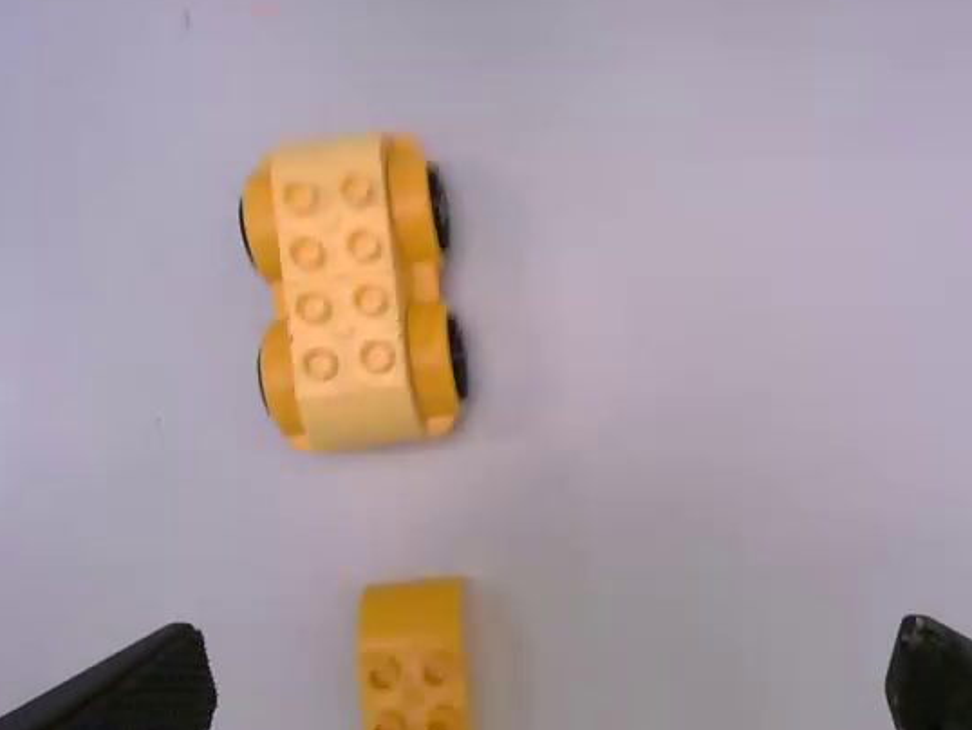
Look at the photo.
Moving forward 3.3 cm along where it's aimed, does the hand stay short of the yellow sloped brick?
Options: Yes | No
Yes
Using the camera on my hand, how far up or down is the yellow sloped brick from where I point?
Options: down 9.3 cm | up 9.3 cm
down 9.3 cm
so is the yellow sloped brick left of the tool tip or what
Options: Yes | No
Yes
